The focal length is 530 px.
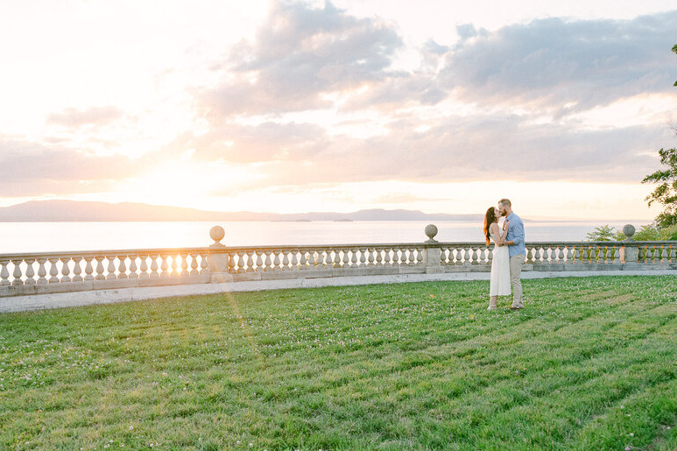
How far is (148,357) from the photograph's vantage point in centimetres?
842

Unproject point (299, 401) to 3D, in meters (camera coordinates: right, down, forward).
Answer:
(-0.44, 2.02, 5.96)

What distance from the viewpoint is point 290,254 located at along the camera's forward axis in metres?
19.3

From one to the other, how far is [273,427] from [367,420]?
3.13ft

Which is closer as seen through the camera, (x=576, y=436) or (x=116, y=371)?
(x=576, y=436)

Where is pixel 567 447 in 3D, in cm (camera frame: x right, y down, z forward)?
(201, 195, 451)

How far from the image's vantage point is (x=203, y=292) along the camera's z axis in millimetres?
16969

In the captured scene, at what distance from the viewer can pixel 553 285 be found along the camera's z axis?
1773cm

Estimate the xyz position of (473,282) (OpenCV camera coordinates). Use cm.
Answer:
(494, 212, 1930)

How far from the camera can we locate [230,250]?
18000 mm

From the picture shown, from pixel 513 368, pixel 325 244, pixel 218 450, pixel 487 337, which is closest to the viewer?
pixel 218 450

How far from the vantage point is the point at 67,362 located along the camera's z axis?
8.23 m

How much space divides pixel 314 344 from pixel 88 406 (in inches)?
152

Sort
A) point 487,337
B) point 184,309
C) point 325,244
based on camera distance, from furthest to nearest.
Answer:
point 325,244, point 184,309, point 487,337

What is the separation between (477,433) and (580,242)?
2095cm

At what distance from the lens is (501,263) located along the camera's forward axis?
1228 centimetres

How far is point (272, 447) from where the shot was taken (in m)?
4.68

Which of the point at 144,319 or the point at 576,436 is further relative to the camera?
the point at 144,319

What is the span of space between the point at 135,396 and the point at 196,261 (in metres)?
11.5

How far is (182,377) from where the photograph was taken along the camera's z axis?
7.17m

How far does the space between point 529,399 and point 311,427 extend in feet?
8.21

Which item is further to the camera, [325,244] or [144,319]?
[325,244]

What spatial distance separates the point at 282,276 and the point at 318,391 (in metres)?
12.4
